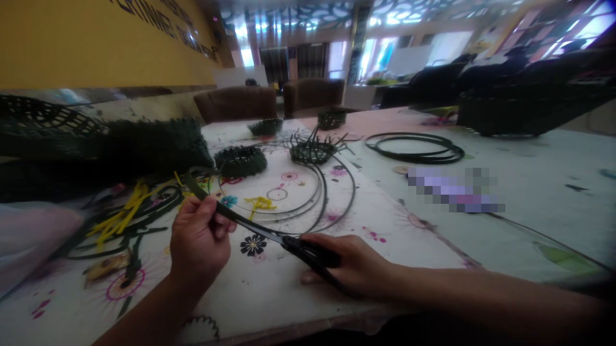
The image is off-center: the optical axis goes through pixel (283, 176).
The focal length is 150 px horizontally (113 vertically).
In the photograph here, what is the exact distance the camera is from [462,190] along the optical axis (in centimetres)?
35.7

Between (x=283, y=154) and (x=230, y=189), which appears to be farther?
(x=283, y=154)

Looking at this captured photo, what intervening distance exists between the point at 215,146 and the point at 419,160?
865 millimetres

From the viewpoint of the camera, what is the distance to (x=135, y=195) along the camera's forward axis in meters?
0.431

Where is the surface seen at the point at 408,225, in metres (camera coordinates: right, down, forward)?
(0.241, 0.127, 0.290)

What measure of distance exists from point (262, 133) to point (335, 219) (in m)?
0.704

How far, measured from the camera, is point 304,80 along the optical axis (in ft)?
4.715

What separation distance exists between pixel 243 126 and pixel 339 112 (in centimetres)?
60.8

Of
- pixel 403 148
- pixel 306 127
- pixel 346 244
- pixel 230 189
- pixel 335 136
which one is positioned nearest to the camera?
pixel 346 244

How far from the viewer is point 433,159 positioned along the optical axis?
491mm

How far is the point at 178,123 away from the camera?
0.401m

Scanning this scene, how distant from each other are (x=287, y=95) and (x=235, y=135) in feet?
3.300

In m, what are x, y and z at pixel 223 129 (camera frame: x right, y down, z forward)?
(-0.407, -0.414, 1.001)

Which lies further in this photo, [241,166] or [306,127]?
[306,127]

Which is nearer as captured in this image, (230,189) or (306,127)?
(230,189)

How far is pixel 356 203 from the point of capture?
34.7cm

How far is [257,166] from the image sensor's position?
1.586ft

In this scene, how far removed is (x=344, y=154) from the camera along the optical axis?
0.556 m

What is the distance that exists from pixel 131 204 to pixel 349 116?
1231 millimetres

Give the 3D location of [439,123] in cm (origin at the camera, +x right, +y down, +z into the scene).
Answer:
(78.1, -35.0, 75.2)

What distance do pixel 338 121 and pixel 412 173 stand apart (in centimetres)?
53.2

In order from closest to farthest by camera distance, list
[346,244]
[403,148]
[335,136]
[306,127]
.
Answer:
[346,244] → [403,148] → [335,136] → [306,127]

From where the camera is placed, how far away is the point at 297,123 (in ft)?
3.264
